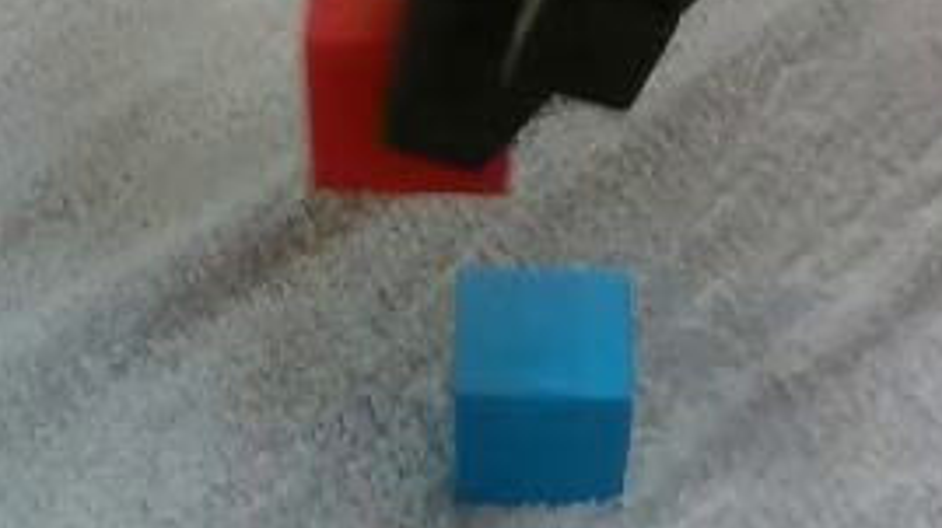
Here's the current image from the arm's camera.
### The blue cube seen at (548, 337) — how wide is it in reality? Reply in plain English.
Around 3.7 cm, I'd say.

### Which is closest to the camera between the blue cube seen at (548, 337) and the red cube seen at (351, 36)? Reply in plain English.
Should be the red cube.

